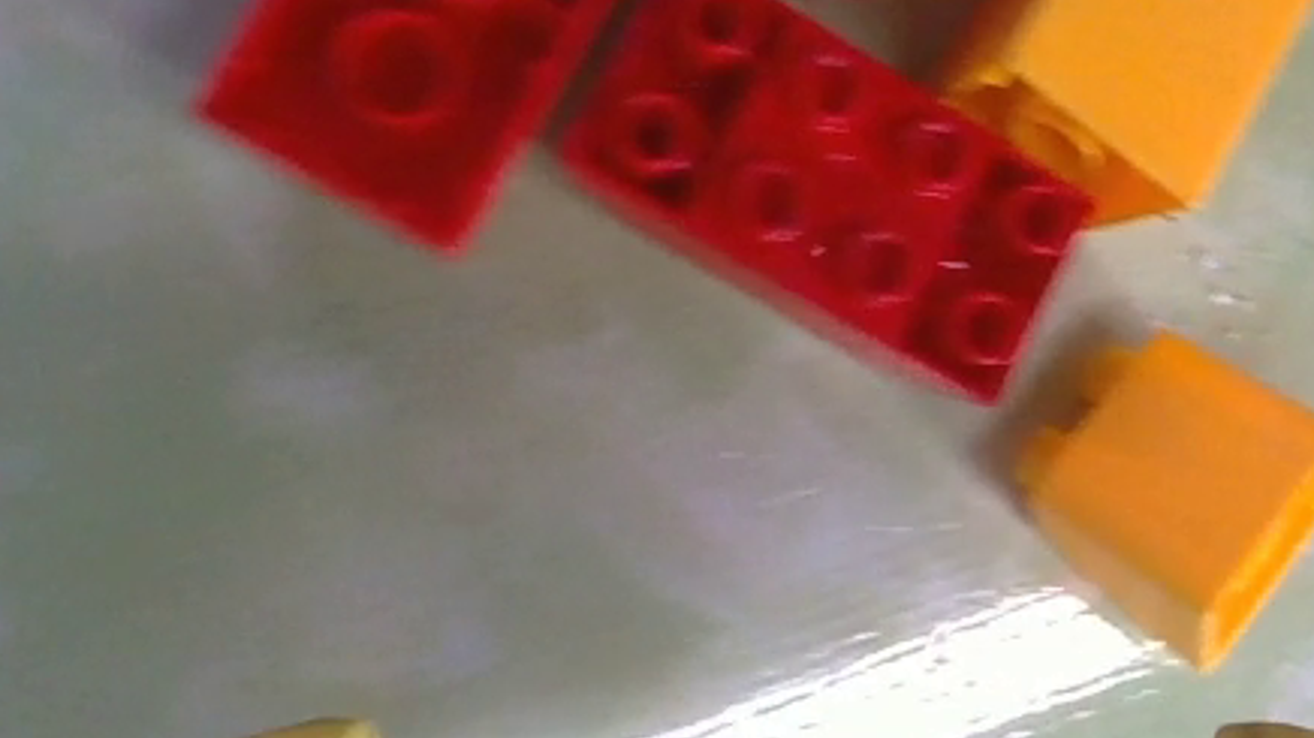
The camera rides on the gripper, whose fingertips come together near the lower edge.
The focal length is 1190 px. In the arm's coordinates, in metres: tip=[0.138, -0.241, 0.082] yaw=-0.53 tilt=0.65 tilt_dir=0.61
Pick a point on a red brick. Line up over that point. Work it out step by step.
Red brick: pixel (827, 176)
Where the gripper would land: (645, 590)
Error right in the image ≈ 0.018 m
Error up in the image ≈ 0.054 m
Image right, in the arm's axes = (cos(yaw), sin(yaw)) = (cos(-0.53), sin(-0.53)) = (0.863, -0.506)
Image up, in the arm's axes = (-sin(yaw), cos(yaw)) = (0.506, 0.863)
Move = error right × image right + error up × image up = 0.018 × (0.863, -0.506) + 0.054 × (0.506, 0.863) = (0.043, 0.037) m
New position = tip + move = (0.138, -0.241) + (0.043, 0.037) = (0.181, -0.204) m
Distance to move = √(0.043² + 0.037²) = 0.057 m
Already lined up (within 0.02 m)? 0.057 ≥ 0.02, so no
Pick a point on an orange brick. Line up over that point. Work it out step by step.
Orange brick: pixel (1179, 492)
Where the gripper would land: (645, 590)
Error right in the image ≈ 0.068 m
Error up in the image ≈ 0.014 m
Image right, in the arm's axes = (cos(yaw), sin(yaw)) = (cos(-0.53), sin(-0.53)) = (0.863, -0.506)
Image up, in the arm's axes = (-sin(yaw), cos(yaw)) = (0.506, 0.863)
Move = error right × image right + error up × image up = 0.068 × (0.863, -0.506) + 0.014 × (0.506, 0.863) = (0.066, -0.022) m
New position = tip + move = (0.138, -0.241) + (0.066, -0.022) = (0.204, -0.263) m
Distance to move = √(0.066² + (-0.022)²) = 0.070 m
Already lined up (within 0.02 m)? 0.070 ≥ 0.02, so no
